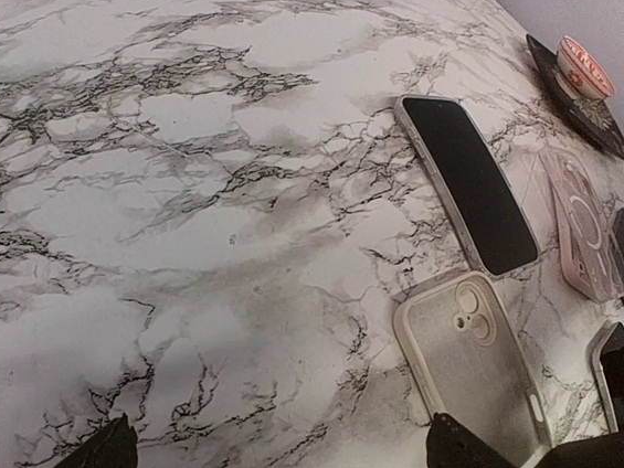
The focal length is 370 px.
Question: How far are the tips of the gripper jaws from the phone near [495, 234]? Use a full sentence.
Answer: Measured at the fingertips, my distance to the phone near [495, 234] is 20.4 centimeters.

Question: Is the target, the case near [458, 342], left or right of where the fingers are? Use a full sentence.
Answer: With the gripper as reference, the case near [458, 342] sits to the right.

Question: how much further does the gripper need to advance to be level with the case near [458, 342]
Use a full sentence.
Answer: Looking down the gripper's axis, the fingertips are behind the case near [458, 342] by 9.0 centimeters.

